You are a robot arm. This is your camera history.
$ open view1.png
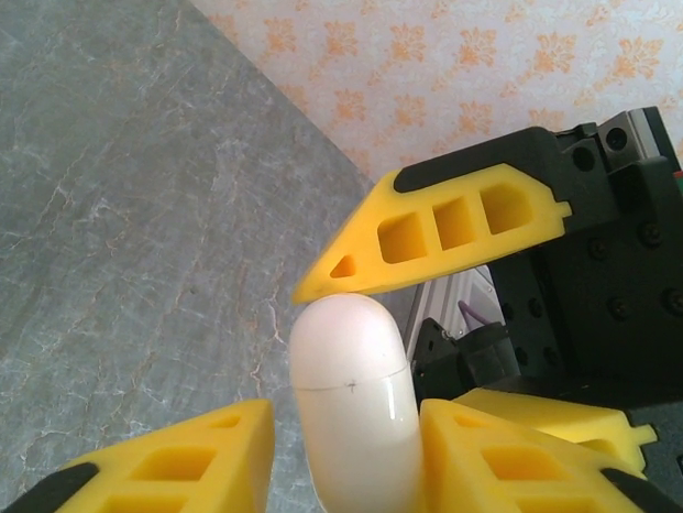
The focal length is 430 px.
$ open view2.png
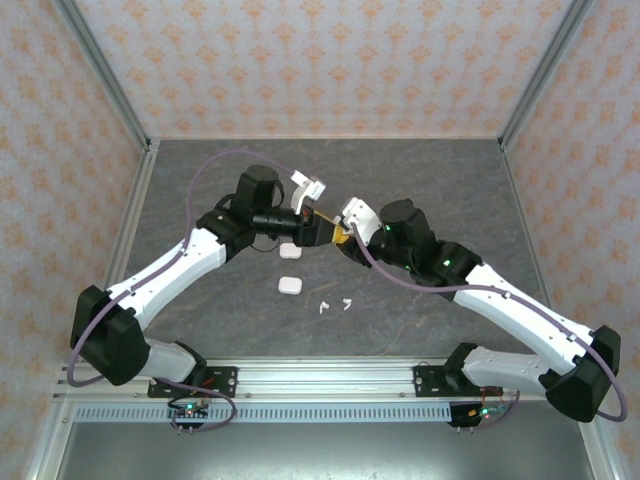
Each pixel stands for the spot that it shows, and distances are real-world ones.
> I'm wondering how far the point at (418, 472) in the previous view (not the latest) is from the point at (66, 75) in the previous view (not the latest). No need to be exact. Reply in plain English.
Straight-line distance, the point at (66, 75) in the previous view (not the latest) to the point at (418, 472) in the previous view (not the latest): 47 cm.
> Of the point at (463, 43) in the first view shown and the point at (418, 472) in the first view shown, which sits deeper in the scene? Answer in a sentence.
Of the pair the point at (463, 43) in the first view shown and the point at (418, 472) in the first view shown, the one farther out is the point at (463, 43) in the first view shown.
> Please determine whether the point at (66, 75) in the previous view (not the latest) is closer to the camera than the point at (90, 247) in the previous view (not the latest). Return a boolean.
False
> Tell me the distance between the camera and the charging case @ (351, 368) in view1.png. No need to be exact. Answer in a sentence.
The estimated depth of the charging case @ (351, 368) in view1.png from the camera is 7 cm.
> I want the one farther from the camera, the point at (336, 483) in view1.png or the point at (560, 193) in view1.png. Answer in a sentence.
Of the point at (336, 483) in view1.png and the point at (560, 193) in view1.png, the one sitting further away is the point at (560, 193) in view1.png.
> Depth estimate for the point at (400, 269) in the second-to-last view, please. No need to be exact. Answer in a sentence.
The z-distance from the camera to the point at (400, 269) in the second-to-last view is 10 cm.
